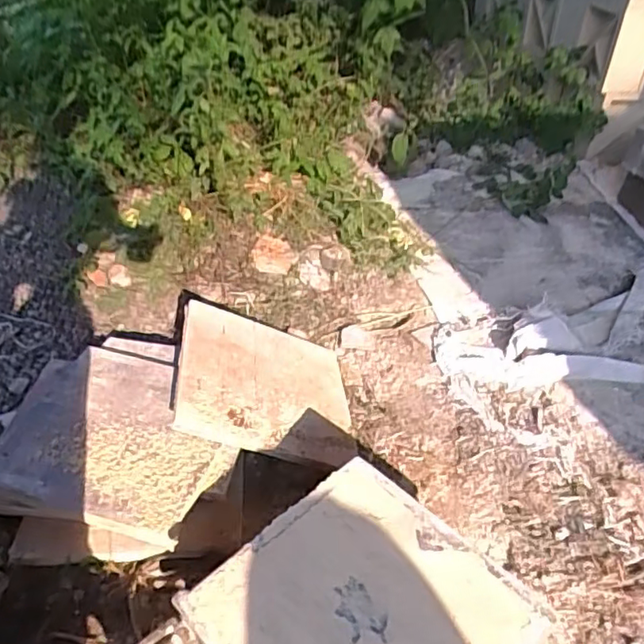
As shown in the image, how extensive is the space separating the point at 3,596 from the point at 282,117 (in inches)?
41.33

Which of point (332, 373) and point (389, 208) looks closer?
point (332, 373)

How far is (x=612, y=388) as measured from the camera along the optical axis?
3.058 feet

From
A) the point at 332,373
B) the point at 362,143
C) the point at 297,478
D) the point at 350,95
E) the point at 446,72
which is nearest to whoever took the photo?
the point at 297,478

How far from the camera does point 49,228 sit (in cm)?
114.9

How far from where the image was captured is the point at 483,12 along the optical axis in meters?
2.143

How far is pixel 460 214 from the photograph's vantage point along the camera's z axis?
4.542 feet

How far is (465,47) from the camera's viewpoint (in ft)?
6.557

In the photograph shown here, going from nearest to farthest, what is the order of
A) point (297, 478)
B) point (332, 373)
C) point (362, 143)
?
1. point (297, 478)
2. point (332, 373)
3. point (362, 143)

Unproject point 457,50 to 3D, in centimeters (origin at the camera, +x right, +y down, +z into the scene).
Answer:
(47.2, -94.7, 204.5)

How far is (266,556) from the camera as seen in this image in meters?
0.529

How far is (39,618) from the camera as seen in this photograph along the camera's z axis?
61.6 cm

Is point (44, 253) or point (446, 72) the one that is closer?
point (44, 253)

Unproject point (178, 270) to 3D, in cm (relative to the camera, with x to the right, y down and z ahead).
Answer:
(-26.2, -9.4, 106.8)

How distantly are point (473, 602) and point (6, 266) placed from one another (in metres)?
0.940

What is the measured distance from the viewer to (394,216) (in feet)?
4.181

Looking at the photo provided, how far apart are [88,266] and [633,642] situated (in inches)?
37.49

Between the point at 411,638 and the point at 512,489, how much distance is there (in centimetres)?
33.7

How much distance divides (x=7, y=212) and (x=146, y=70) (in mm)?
403

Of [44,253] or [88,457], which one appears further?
[44,253]

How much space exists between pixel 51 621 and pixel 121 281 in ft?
1.923

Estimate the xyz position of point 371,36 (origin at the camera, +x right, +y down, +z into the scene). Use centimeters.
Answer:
(11.7, -67.5, 138.8)

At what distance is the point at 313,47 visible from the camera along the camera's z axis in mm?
1423
